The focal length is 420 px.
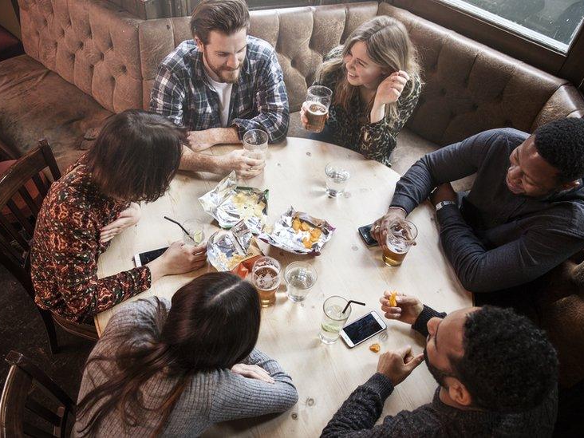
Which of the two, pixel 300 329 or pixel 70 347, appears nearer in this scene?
pixel 300 329

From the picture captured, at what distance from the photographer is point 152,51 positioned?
8.14ft

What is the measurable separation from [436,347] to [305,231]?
716mm

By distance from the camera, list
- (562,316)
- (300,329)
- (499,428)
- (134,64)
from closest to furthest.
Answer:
(499,428)
(300,329)
(562,316)
(134,64)

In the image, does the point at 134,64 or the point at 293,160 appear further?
the point at 134,64

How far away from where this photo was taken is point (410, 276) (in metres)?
1.64

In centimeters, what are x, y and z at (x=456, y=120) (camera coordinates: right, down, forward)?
(114, -68, 285)

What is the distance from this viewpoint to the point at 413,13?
3081 mm

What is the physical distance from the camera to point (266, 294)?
147cm

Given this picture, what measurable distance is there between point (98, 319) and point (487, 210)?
1.69 m

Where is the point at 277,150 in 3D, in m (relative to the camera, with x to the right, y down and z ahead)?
(-0.07, -0.36, 2.17)

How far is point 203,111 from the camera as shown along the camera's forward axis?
235 centimetres

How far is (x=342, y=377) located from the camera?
4.43ft

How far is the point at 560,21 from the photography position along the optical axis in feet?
8.36

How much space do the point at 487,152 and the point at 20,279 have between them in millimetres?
2085

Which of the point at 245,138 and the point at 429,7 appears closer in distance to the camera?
the point at 245,138

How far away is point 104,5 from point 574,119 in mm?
2585

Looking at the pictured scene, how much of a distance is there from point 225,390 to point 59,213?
816mm

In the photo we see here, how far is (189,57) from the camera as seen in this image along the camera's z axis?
2191mm

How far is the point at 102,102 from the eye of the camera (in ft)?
9.58

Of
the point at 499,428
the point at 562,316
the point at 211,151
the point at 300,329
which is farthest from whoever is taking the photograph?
the point at 211,151

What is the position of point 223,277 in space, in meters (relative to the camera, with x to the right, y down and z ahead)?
(-0.19, 0.16, 1.16)

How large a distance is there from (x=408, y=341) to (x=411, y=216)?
0.65 m
